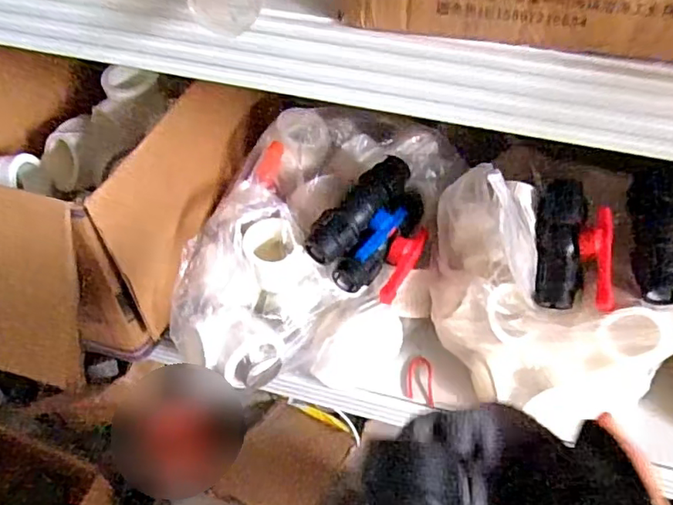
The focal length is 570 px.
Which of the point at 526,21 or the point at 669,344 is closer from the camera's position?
the point at 526,21

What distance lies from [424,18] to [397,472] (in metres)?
0.235

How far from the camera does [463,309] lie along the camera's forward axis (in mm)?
583

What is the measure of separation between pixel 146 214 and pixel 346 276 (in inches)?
8.36

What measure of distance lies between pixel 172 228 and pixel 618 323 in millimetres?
460

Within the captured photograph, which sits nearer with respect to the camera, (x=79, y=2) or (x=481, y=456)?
(x=481, y=456)

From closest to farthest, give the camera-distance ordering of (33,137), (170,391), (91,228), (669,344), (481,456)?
1. (481,456)
2. (91,228)
3. (669,344)
4. (33,137)
5. (170,391)

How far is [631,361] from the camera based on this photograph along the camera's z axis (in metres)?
0.576

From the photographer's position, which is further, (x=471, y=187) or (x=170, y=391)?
(x=170, y=391)

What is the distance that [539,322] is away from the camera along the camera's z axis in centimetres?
57.0

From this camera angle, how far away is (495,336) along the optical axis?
571 millimetres

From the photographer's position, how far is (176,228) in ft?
1.987

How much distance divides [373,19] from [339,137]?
1.265ft

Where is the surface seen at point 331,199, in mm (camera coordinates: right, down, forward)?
(-6, -61, 662)

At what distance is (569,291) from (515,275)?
70 mm

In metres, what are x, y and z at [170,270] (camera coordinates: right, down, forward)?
(-0.173, 0.019, 0.600)

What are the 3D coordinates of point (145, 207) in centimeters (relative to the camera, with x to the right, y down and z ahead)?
(-18.3, -4.3, 55.1)

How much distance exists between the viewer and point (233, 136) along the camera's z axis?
69.8 cm

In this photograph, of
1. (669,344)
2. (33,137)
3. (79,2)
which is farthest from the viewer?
(33,137)

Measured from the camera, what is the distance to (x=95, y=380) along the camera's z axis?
740mm

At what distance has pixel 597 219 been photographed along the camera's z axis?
22.80 inches

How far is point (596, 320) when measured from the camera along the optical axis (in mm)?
558

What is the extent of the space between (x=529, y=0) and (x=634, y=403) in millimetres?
489
